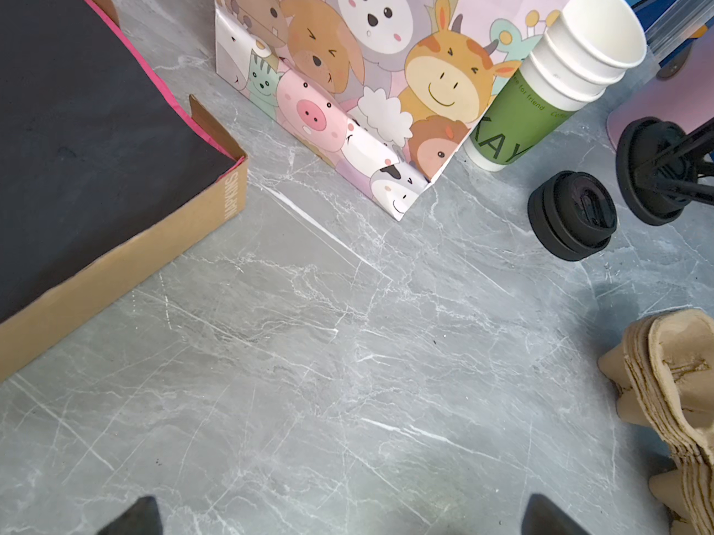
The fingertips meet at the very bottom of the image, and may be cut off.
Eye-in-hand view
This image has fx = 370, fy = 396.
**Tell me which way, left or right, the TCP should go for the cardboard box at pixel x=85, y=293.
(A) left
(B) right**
(A) left

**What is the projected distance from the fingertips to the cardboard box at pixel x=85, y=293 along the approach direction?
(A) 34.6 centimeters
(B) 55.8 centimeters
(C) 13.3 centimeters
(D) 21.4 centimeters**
(C) 13.3 centimeters

